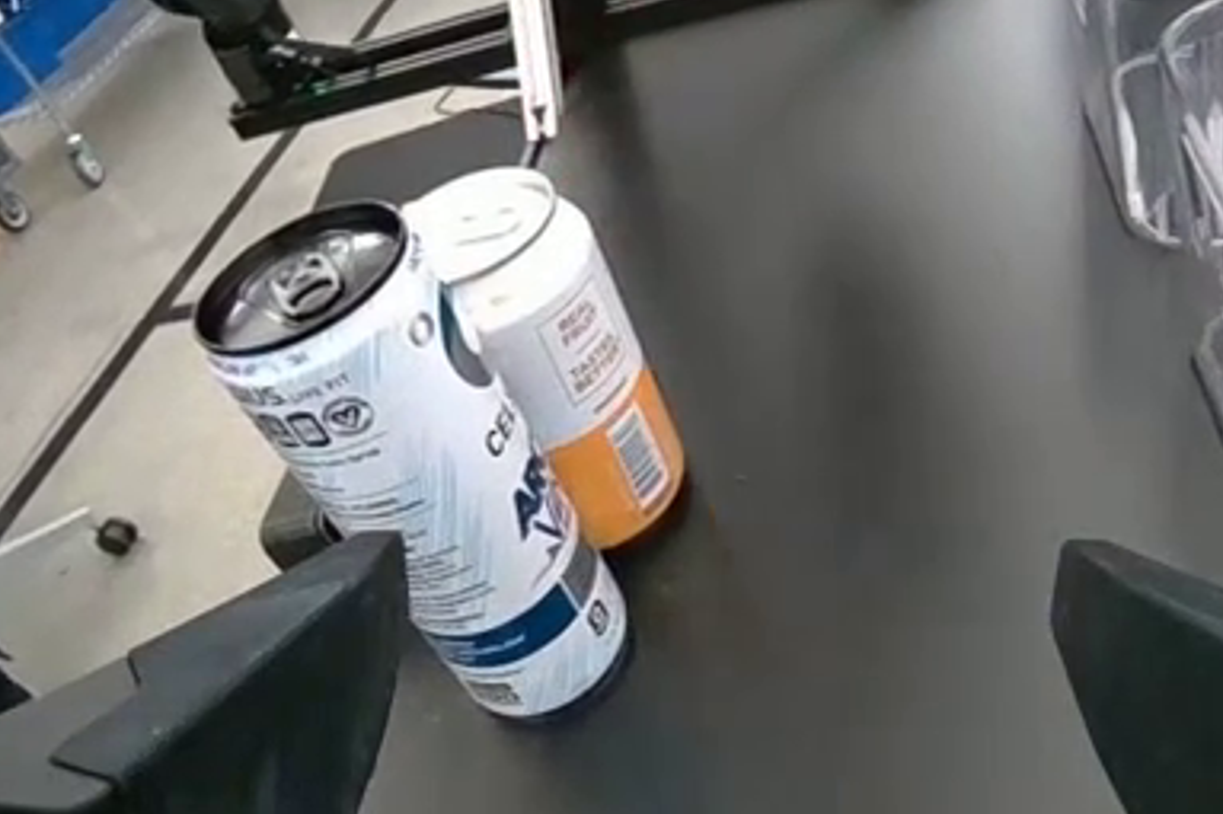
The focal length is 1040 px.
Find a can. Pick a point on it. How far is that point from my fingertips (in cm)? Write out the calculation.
Where the fingertips would meet: pixel (736, 563), depth ≈ 10.9 cm
Can: pixel (346, 355), depth ≈ 23.1 cm
Ahead = object depth − fingertip depth = 23.1 − 10.9 = 12.2 cm
Right of the fingertips ≈ -7.5 cm
Down from the fingertips ≈ -2.6 cm
Total distance = √(ahead² + right² + down²) = √(12.2² + (-7.5)² + (-2.6)²) = 14.6 cm
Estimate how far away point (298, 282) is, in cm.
24.7
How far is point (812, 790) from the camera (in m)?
0.286
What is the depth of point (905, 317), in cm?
40.8
